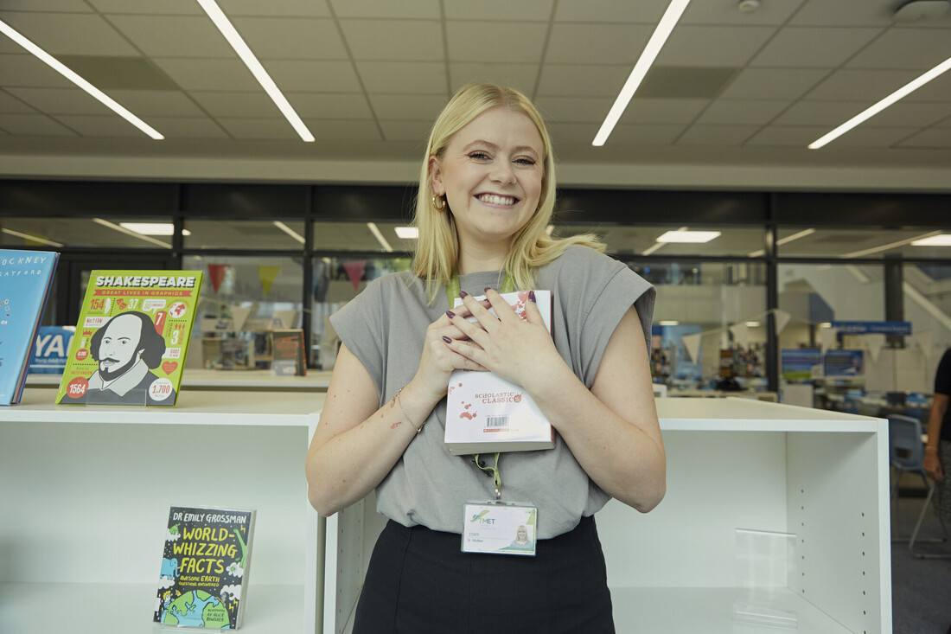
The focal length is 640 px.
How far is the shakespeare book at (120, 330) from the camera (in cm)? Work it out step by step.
Edge pixels: (56, 402), (202, 273)
Physical size ≈ 38.6 cm
Size in pixels = √((202 − 56)² + (402 − 273)²) = 195 px
Depth = focal length × physical size / size in pixels = 640 × 38.6 / 195 = 126.7 cm
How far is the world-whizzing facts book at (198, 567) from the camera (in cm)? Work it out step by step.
Edge pixels: (212, 508), (195, 627)
Physical size ≈ 25.0 cm
Size in pixels = √((212 − 195)² + (627 − 508)²) = 120 px
Depth = focal length × physical size / size in pixels = 640 × 25.0 / 120 = 133.3 cm
